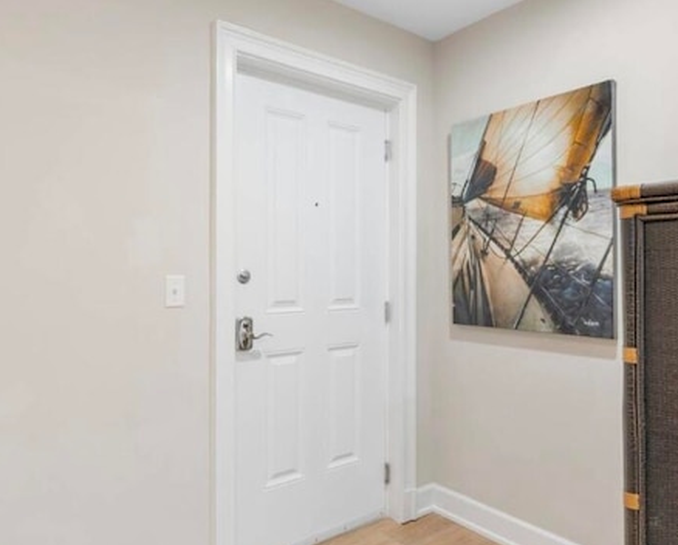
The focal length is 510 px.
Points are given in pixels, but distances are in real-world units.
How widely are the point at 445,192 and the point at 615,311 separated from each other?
1.02 metres

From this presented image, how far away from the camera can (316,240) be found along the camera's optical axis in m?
2.38

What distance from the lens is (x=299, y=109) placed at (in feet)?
7.57

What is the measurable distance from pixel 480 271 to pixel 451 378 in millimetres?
591

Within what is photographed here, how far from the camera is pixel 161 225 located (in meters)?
1.82

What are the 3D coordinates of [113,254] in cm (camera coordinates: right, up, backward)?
(-78, 6, -171)

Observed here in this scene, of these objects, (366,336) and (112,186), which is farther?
(366,336)

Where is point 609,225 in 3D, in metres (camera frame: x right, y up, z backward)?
(1.05, 0.18, -2.02)

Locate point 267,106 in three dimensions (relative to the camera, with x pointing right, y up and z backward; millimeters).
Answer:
(-317, 729, -2199)

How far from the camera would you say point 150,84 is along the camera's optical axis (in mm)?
1787

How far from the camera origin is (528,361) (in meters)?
2.32

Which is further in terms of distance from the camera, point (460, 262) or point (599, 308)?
point (460, 262)

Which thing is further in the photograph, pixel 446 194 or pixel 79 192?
pixel 446 194

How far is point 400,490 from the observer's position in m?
2.59

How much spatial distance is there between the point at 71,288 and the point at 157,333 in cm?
33

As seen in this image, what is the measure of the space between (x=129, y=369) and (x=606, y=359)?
1823mm

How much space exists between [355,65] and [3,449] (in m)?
2.07

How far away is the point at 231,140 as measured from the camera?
197 centimetres

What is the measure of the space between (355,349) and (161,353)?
3.37 ft

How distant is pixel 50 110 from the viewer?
158 centimetres

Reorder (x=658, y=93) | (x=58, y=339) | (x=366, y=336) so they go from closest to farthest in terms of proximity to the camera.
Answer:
(x=58, y=339) < (x=658, y=93) < (x=366, y=336)

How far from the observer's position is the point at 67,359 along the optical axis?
1.62 metres

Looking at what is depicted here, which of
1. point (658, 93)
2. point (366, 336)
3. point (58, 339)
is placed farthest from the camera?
point (366, 336)
